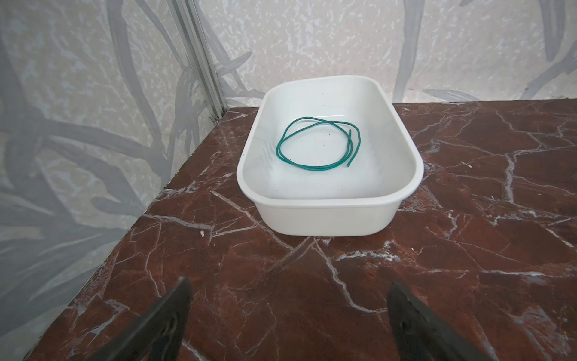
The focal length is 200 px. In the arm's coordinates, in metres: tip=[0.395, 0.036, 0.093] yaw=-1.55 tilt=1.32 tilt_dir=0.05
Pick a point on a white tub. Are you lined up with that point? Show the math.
White tub: pixel (330, 202)
Spot straight below the gripper: (299, 345)
Error right in the picture ≈ 0.031 m
Error up in the picture ≈ 0.066 m
Picture right, in the arm's axes = (cos(yaw), sin(yaw)) = (cos(-1.55), sin(-1.55)) = (0.021, -1.000)
Picture up, in the arm's axes = (-sin(yaw), cos(yaw)) = (1.000, 0.021)
Move = error right × picture right + error up × picture up = 0.031 × (0.021, -1.000) + 0.066 × (1.000, 0.021) = (0.067, -0.030) m
Target = tip + move = (0.395, 0.036) + (0.067, -0.030) = (0.462, 0.006) m
Length of the move = √(0.067² + (-0.030)²) = 0.073 m
Lined up (within 0.02 m)? 0.073 ≥ 0.02, so no
